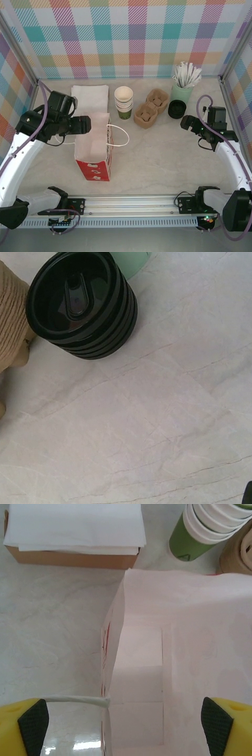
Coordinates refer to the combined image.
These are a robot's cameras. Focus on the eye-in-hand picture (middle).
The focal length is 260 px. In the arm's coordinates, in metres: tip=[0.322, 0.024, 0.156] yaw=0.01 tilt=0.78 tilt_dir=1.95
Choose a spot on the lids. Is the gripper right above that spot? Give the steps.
Lids: at (81, 301)
Going straight down, the gripper lands at: (170, 479)
Offset right in the picture ≈ -0.061 m
Offset up in the picture ≈ 0.155 m
Picture right, in the arm's axes = (cos(yaw), sin(yaw)) = (cos(0.01), sin(0.01)) = (1.000, 0.010)
Picture up, in the arm's axes = (-sin(yaw), cos(yaw)) = (-0.010, 1.000)
Move = offset right * picture right + offset up * picture up = -0.061 * (1.000, 0.010) + 0.155 * (-0.010, 1.000) = (-0.063, 0.154) m
Goal = tip + move = (0.322, 0.024) + (-0.063, 0.154) = (0.259, 0.178) m
Distance to move = sqrt((-0.063)^2 + 0.154^2) = 0.166 m
Lined up (within 0.02 m)? 0.166 >= 0.02, so no
